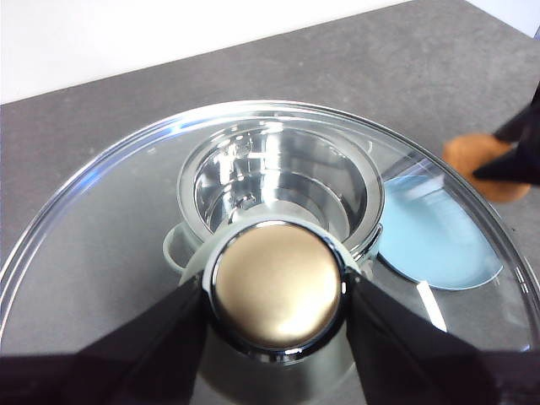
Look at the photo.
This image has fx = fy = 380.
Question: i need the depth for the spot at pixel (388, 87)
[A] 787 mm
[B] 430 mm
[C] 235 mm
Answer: A

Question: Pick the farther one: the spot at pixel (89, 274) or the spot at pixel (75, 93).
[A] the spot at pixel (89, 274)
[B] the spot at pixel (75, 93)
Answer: B

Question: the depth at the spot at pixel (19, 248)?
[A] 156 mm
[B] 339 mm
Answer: A

